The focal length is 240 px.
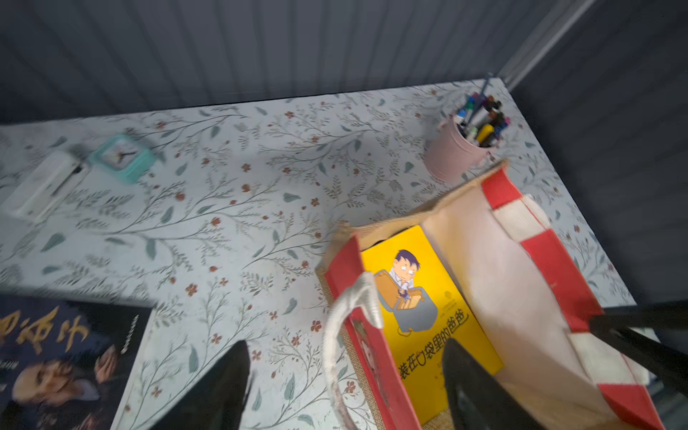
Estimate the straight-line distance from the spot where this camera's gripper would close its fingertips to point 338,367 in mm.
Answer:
319

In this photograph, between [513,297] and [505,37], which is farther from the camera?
[505,37]

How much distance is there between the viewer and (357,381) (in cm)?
36.5

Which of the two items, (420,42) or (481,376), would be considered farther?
(420,42)

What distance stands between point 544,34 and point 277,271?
0.780 meters

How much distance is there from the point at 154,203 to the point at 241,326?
0.786ft

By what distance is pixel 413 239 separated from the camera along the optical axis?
0.338 meters

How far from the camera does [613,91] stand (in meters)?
0.487

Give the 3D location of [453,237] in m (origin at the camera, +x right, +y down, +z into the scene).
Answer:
(0.144, 0.028, 0.315)

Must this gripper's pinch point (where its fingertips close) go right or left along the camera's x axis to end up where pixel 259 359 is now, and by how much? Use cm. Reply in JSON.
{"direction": "left", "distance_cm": 12.3}

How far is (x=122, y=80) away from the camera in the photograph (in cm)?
41.6

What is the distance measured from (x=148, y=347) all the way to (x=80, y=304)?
0.104m

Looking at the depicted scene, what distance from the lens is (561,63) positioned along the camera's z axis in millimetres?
559

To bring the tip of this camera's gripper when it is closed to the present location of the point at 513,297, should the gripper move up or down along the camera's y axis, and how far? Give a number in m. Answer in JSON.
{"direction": "down", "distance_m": 0.038}

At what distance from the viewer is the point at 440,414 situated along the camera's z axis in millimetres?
275

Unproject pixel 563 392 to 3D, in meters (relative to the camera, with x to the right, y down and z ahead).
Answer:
(0.225, 0.171, 0.246)

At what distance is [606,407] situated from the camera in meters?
0.215

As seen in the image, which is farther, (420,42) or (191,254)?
(420,42)

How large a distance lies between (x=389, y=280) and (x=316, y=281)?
5.36 inches

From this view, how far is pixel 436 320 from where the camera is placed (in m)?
0.312

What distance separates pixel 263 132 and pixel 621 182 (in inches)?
29.29

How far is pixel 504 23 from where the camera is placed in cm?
53.0

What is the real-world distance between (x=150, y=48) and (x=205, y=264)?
33.6cm

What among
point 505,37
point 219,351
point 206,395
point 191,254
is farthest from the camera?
point 505,37

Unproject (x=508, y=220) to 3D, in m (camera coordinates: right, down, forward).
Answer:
(0.176, 0.006, 0.257)

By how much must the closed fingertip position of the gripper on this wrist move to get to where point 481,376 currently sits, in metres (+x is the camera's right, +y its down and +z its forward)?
(0.041, -0.005, -0.023)

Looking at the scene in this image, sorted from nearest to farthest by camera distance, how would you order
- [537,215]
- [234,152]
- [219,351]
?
[537,215], [219,351], [234,152]
